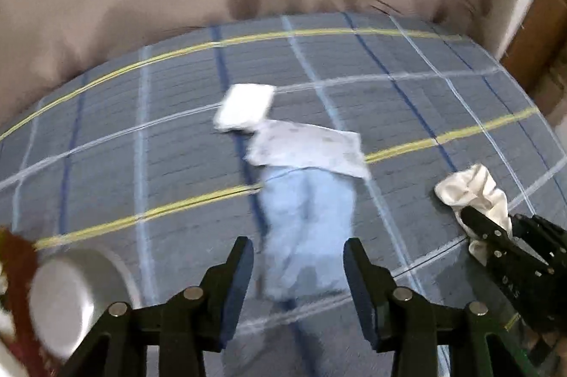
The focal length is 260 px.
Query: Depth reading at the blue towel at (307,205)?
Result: 21.5 cm.
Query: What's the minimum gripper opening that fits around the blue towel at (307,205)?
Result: 6.9 cm.
